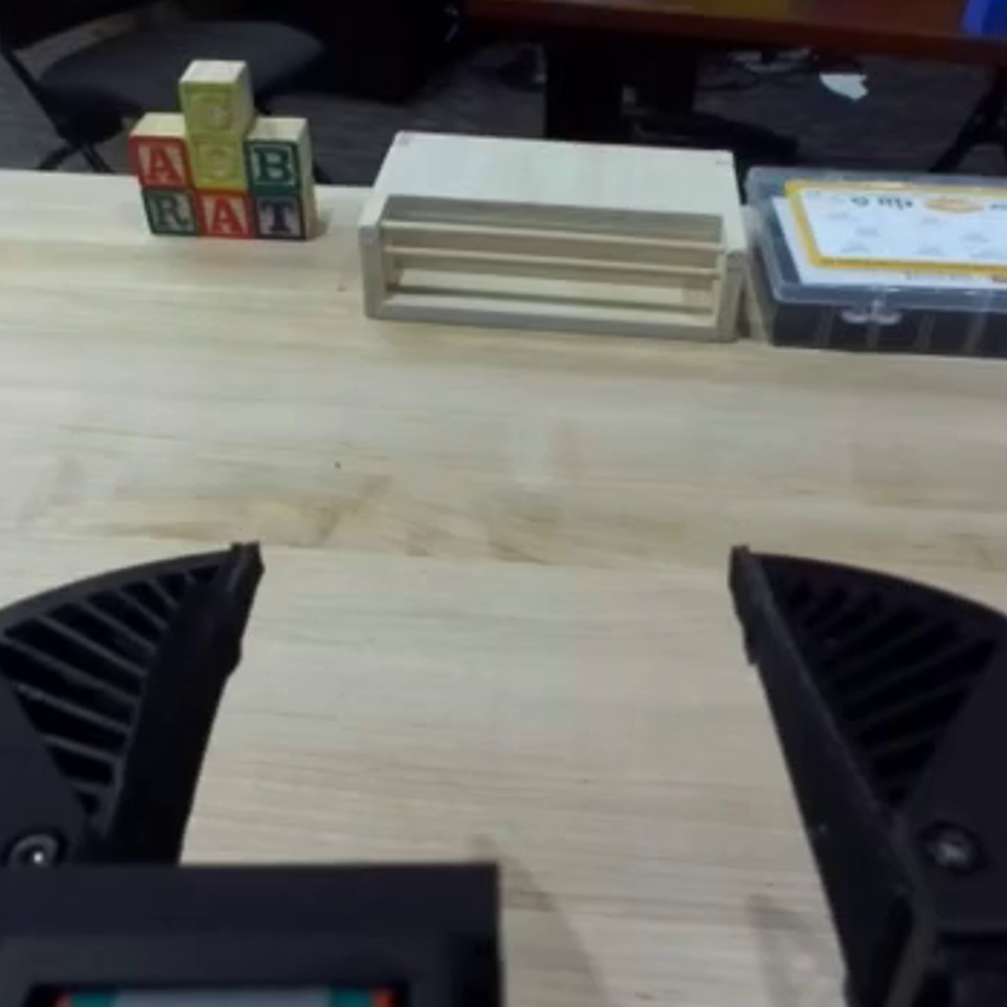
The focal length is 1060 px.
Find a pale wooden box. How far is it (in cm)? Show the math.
Position in the image: (566, 238)
Opposite edges: (361, 223), (744, 248)
Span in pixels = √((744 - 361)² + (248 - 223)²) = 384 px
Physical span ≈ 18.2 cm
Distance = focal length × physical span / span in pixels = 1060 × 18.2 / 384 = 50.2 cm
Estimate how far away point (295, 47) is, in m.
2.241
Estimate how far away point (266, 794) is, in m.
0.328
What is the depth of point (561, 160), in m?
0.563
